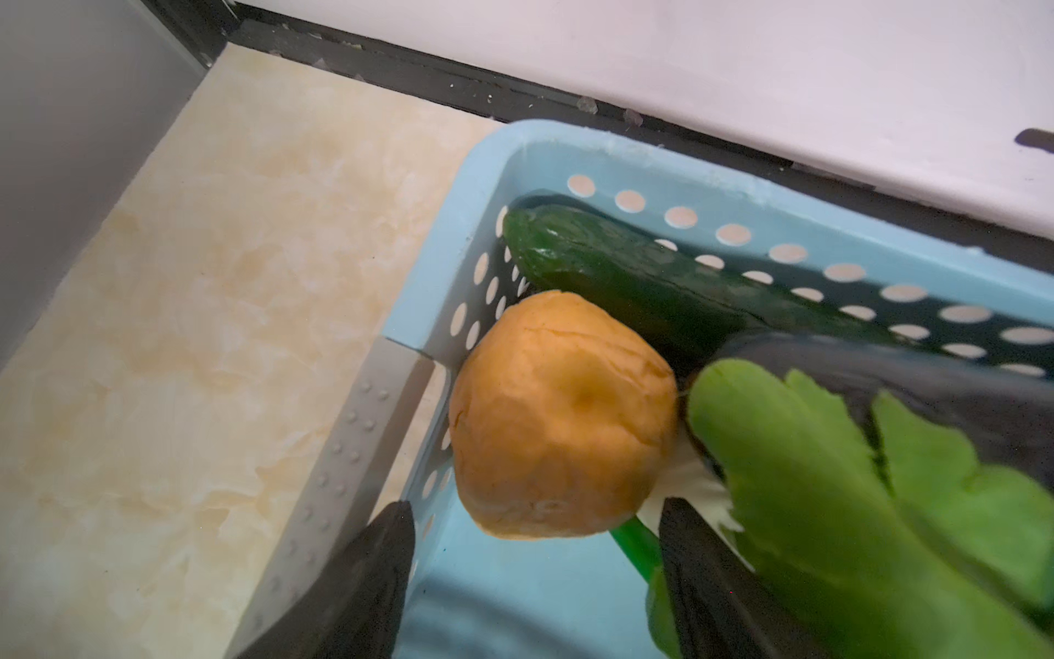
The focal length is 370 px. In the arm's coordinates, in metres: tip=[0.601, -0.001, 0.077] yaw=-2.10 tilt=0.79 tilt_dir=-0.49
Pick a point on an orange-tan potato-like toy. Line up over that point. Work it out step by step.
Orange-tan potato-like toy: at (559, 422)
Where the gripper would land: (530, 526)
Offset right in the image: about 0.007 m
Offset up in the image: about 0.023 m
Image right, in the arm's axes = (cos(yaw), sin(yaw)) = (cos(-2.10), sin(-2.10)) = (-0.505, -0.863)
Image up, in the arm's axes = (-sin(yaw), cos(yaw)) = (0.863, -0.505)
Move = offset right * image right + offset up * image up = 0.007 * (-0.505, -0.863) + 0.023 * (0.863, -0.505) = (0.016, -0.018) m
Target = tip + move = (0.601, -0.001) + (0.016, -0.018) = (0.617, -0.019) m
Length of the move = sqrt(0.016^2 + (-0.018)^2) = 0.024 m
Lined up already (within 0.02 m)? 0.024 >= 0.02, so no
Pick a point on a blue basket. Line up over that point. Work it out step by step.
Blue basket: at (570, 154)
Where the gripper would land: (530, 526)
Offset right in the image: about 0.012 m
Offset up in the image: about 0.088 m
Image right, in the arm's axes = (cos(yaw), sin(yaw)) = (cos(-2.10), sin(-2.10)) = (-0.505, -0.863)
Image up, in the arm's axes = (-sin(yaw), cos(yaw)) = (0.863, -0.505)
Move = offset right * image right + offset up * image up = 0.012 * (-0.505, -0.863) + 0.088 * (0.863, -0.505) = (0.070, -0.055) m
Target = tip + move = (0.601, -0.001) + (0.070, -0.055) = (0.671, -0.056) m
Length of the move = sqrt(0.070^2 + (-0.055)^2) = 0.089 m
Lined up already (within 0.02 m)? 0.089 >= 0.02, so no
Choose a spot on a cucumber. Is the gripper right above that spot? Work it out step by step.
Cucumber: at (627, 268)
Where the gripper would land: (530, 526)
Offset right in the image: about 0.027 m
Offset up in the image: about 0.061 m
Image right, in the arm's axes = (cos(yaw), sin(yaw)) = (cos(-2.10), sin(-2.10)) = (-0.505, -0.863)
Image up, in the arm's axes = (-sin(yaw), cos(yaw)) = (0.863, -0.505)
Move = offset right * image right + offset up * image up = 0.027 * (-0.505, -0.863) + 0.061 * (0.863, -0.505) = (0.039, -0.054) m
Target = tip + move = (0.601, -0.001) + (0.039, -0.054) = (0.640, -0.055) m
Length of the move = sqrt(0.039^2 + (-0.054)^2) = 0.067 m
Lined up (within 0.02 m)? 0.067 >= 0.02, so no
